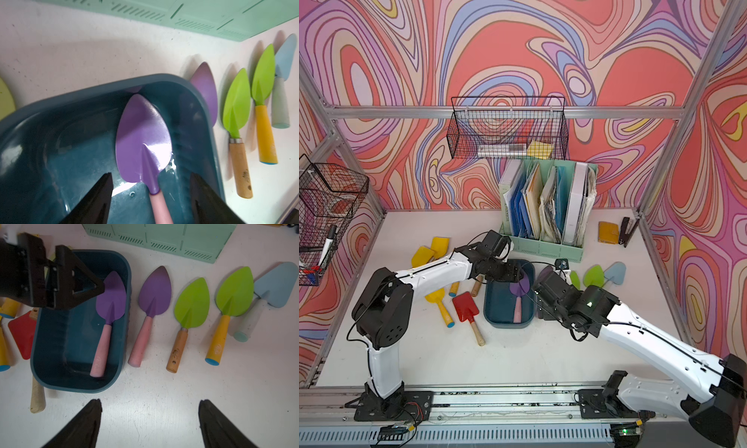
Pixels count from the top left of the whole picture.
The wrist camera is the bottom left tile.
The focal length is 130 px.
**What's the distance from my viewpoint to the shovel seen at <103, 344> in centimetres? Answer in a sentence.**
The camera is 26.8 centimetres from the shovel seen at <103, 344>.

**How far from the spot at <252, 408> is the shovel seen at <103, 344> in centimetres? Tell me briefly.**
Looks like 33.0 centimetres.

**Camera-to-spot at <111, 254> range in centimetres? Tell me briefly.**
Roughly 24.9 centimetres from the viewpoint.

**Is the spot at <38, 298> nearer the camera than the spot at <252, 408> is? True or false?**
true

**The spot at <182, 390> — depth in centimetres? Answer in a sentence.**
Its depth is about 26.4 centimetres.

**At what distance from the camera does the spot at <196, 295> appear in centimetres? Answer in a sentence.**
That's 27.8 centimetres.

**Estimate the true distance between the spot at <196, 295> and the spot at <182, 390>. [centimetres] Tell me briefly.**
About 19.7 centimetres.

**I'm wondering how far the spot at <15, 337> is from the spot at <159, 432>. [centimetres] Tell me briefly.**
Just about 38.4 centimetres.

